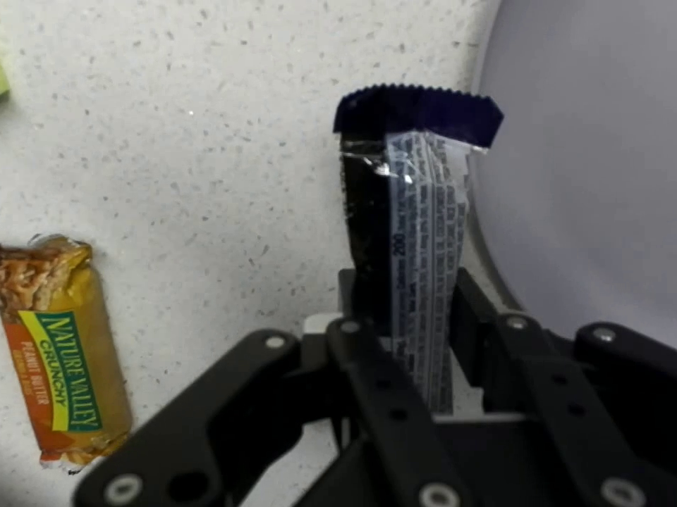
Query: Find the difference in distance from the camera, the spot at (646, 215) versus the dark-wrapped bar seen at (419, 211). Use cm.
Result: 6.9
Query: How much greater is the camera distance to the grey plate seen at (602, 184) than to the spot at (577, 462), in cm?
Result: 13.5
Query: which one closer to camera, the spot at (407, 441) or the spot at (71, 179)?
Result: spot at (407, 441)
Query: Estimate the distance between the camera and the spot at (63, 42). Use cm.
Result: 19.8
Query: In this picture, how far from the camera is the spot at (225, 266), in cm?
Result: 23.2
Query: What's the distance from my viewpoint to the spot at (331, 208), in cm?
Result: 22.1
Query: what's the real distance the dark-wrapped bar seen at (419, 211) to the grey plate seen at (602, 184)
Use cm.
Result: 10.6
